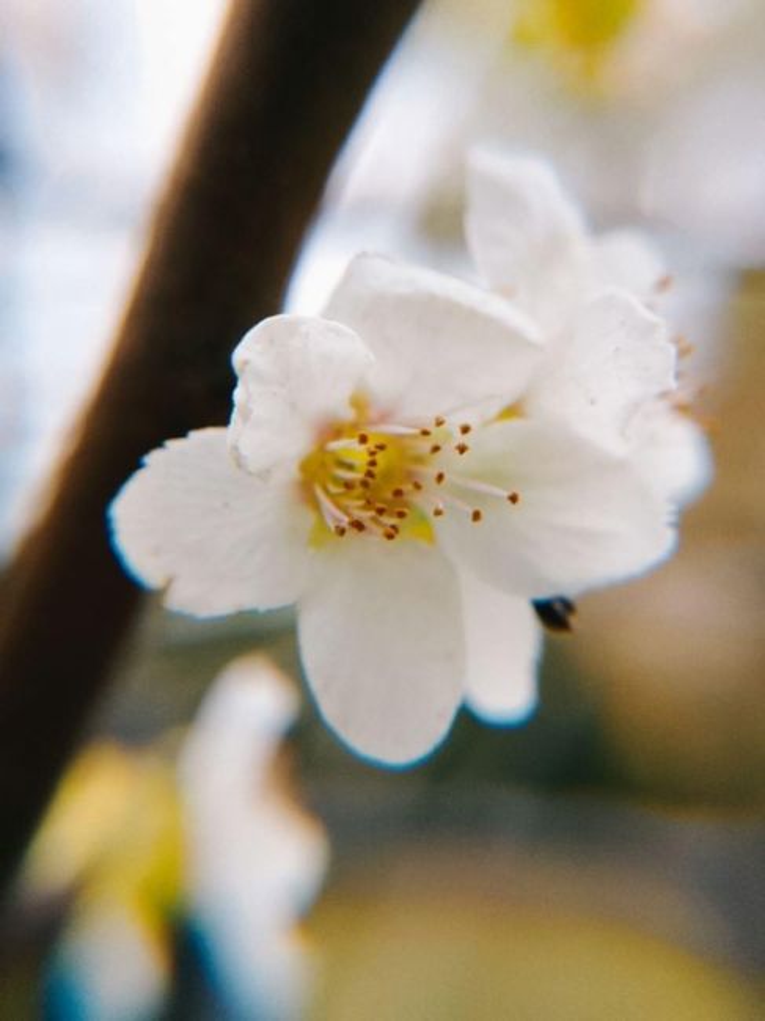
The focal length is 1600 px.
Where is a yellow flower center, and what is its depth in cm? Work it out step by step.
Pixel: (388, 479)
Edges: (302, 484), (516, 492)
Size in pixels = √((516 - 302)² + (492 - 484)²) = 214 px
Actual size ≈ 1.1 cm
Depth = focal length × actual size / size in pixels = 1600 × 1.1 / 214 = 8.2 cm
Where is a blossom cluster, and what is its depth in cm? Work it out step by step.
Pixel: (432, 467)
Edges: (192, 613), (658, 264)
Size in pixels = √((658 - 192)² + (613 - 264)²) = 582 px
Actual size ≈ 2.8 cm
Depth = focal length × actual size / size in pixels = 1600 × 2.8 / 582 = 7.7 cm
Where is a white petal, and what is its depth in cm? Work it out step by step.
Pixel: (555, 512)
Edges: (451, 487), (671, 534)
Size in pixels = √((671 - 451)² + (534 - 487)²) = 225 px
Actual size ≈ 1.1 cm
Depth = focal length × actual size / size in pixels = 1600 × 1.1 / 225 = 7.8 cm
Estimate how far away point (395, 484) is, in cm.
8.4
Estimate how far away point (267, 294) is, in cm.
7.5
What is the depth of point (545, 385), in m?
0.076
